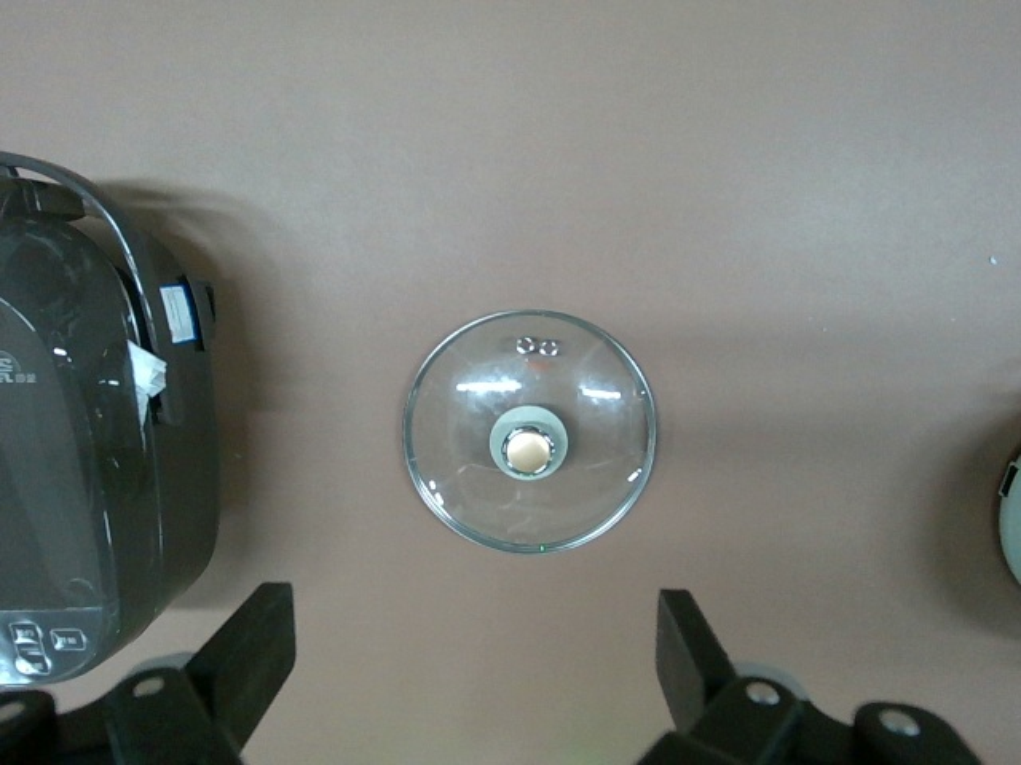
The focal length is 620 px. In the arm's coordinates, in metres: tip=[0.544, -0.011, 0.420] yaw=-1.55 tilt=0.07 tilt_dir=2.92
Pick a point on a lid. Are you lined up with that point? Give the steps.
Lid: at (530, 415)
Spot straight below the gripper: (512, 384)
Gap right in the picture ~ 0.017 m
Gap up in the picture ~ -0.023 m
Picture right, in the arm's axes = (cos(yaw), sin(yaw)) = (cos(-1.55), sin(-1.55)) = (0.021, -1.000)
Picture up, in the arm's axes = (-sin(yaw), cos(yaw)) = (1.000, 0.021)
Move = gap right * picture right + gap up * picture up = 0.017 * (0.021, -1.000) + (-0.023) * (1.000, 0.021) = (-0.023, -0.017) m
Target = tip + move = (0.544, -0.011) + (-0.023, -0.017) = (0.521, -0.028) m
Distance to move = sqrt((-0.023)**2 + (-0.017)**2) = 0.029 m
Lined up (within 0.02 m)? 0.029 >= 0.02, so no
